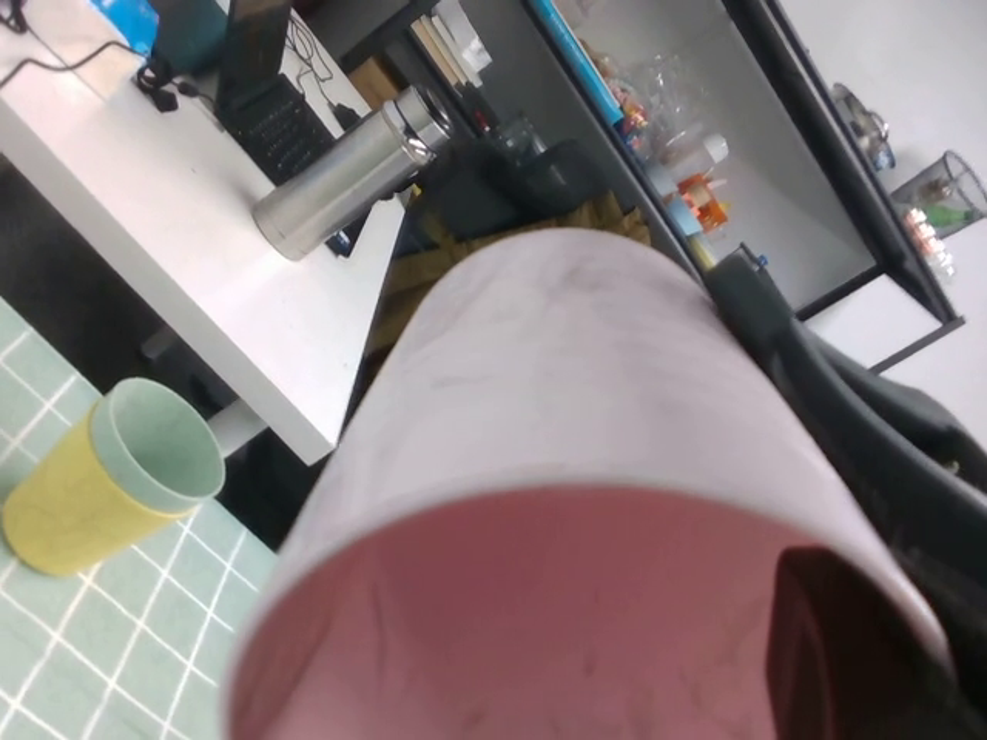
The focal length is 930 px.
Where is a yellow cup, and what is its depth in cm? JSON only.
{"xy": [93, 494], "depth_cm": 47.2}
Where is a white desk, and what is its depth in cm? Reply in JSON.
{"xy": [139, 201], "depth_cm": 85.1}
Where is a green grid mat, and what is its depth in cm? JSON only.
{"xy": [93, 663], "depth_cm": 50.3}
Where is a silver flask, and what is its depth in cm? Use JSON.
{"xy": [349, 170], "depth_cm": 103.2}
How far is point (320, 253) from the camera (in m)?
1.176
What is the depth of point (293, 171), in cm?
122.5
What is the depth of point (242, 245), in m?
0.991
